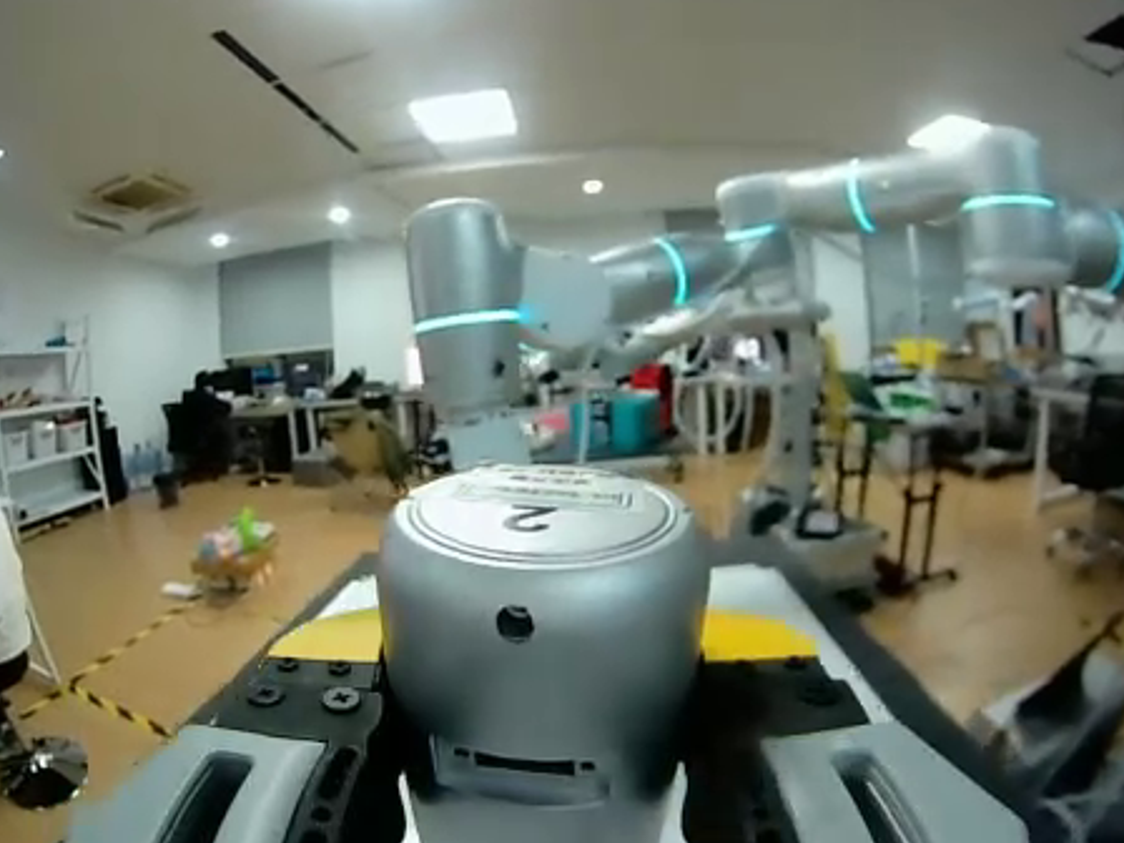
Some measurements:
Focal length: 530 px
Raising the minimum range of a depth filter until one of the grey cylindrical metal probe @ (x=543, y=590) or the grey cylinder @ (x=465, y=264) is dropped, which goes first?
The grey cylindrical metal probe
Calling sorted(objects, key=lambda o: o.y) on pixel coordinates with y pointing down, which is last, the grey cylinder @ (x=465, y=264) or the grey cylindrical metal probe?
The grey cylindrical metal probe
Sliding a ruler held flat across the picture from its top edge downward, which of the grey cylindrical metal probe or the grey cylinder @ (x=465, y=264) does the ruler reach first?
The grey cylinder
